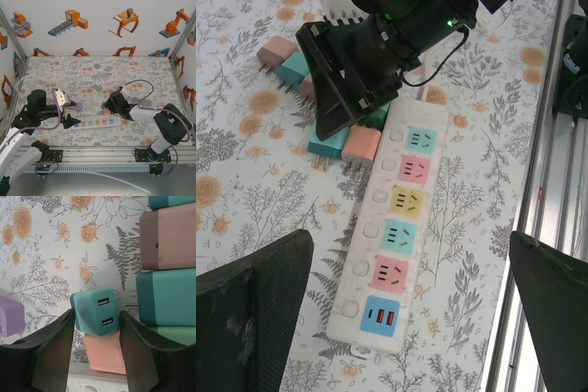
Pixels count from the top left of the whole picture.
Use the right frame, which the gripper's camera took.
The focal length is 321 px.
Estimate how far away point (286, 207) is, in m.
0.390
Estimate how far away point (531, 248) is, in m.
0.121
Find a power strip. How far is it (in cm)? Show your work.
Location: (394, 237)
Edge pixels: (362, 346), (417, 100)
Span in the image = sqrt((417 - 362)^2 + (346 - 100)^2) = 252 px
Physical span: about 29.7 cm
Distance = focal length * physical span / span in the image = 321 * 29.7 / 252 = 37.8 cm
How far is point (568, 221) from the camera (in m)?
0.396
